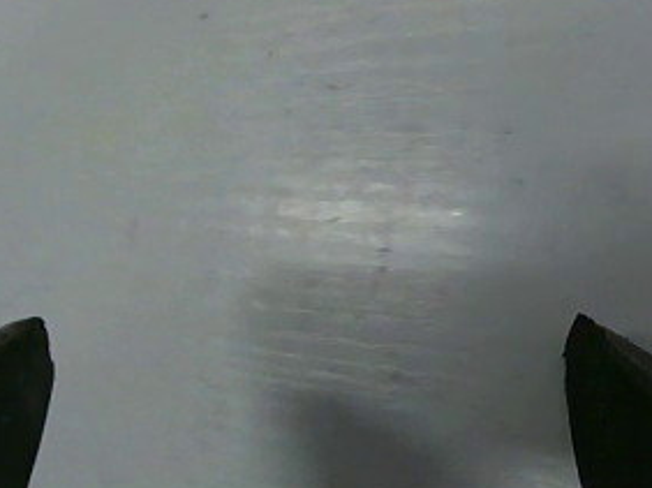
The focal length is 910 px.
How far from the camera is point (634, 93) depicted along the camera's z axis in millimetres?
151

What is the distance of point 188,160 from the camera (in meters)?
0.196

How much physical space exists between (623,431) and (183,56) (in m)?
0.126

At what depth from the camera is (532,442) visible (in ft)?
0.502

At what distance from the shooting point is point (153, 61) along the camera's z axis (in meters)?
0.204

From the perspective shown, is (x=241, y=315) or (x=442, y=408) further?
(x=241, y=315)

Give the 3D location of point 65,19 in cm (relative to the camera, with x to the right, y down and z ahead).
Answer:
(-6.3, -5.4, 22.0)

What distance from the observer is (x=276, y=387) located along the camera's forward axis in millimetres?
179

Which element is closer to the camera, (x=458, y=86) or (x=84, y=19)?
(x=458, y=86)

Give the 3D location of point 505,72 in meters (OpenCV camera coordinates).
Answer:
(0.032, -0.031, 0.163)

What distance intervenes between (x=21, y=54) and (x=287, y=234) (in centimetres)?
9.3

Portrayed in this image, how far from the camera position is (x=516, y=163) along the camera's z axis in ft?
0.525

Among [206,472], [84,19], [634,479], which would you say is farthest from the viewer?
[84,19]

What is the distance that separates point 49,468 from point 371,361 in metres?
0.084

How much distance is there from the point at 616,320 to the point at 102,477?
0.114 meters

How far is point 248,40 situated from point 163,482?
94 millimetres

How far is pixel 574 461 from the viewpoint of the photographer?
0.489 ft

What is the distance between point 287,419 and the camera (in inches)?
6.96

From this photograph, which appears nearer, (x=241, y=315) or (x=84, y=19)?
(x=241, y=315)

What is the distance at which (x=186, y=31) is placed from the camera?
0.659ft

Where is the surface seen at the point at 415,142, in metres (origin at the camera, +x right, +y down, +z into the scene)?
(0.017, -0.019, 0.170)

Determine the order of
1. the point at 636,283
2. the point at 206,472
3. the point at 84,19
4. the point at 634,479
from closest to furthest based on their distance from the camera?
the point at 634,479, the point at 636,283, the point at 206,472, the point at 84,19

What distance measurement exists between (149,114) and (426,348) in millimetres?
84
